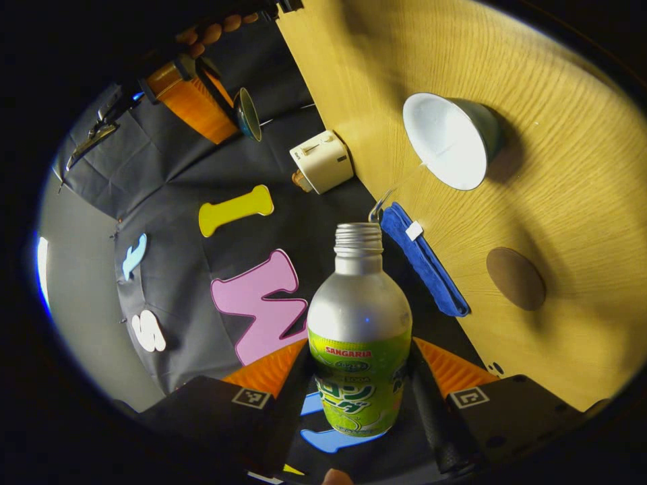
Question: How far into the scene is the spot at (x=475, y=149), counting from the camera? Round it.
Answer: 8 centimetres.

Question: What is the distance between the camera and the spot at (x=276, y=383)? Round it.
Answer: 8 centimetres.

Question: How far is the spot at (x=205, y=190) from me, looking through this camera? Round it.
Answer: 94 centimetres.

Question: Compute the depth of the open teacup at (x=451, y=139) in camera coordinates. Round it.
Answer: 10 centimetres.

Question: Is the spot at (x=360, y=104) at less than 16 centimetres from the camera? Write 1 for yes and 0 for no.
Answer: 0

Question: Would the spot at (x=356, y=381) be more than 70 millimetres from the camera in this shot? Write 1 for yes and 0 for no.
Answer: 1

